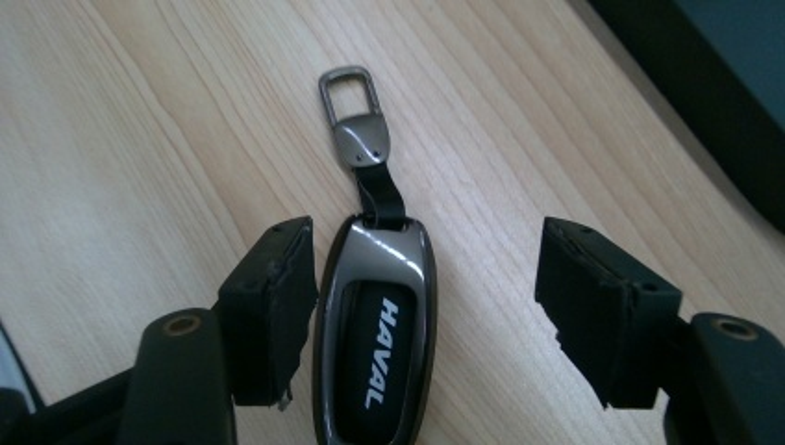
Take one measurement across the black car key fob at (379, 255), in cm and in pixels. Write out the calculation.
Physical size: about 3.7 cm
Edges: (329, 255), (435, 257)
Size in the image = sqrt((435 - 329)^2 + (257 - 255)^2) = 106 px
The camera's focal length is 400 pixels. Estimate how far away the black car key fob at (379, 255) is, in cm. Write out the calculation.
Distance = focal length * physical size / size in the image = 400 * 3.7 / 106 = 14.0 cm
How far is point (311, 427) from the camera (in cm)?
14.8
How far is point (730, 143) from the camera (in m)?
0.157
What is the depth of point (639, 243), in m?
0.161
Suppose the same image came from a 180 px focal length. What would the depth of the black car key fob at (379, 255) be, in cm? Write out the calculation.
Distance = focal length * physical size / size in the image = 180 * 3.7 / 106 = 6.3 cm
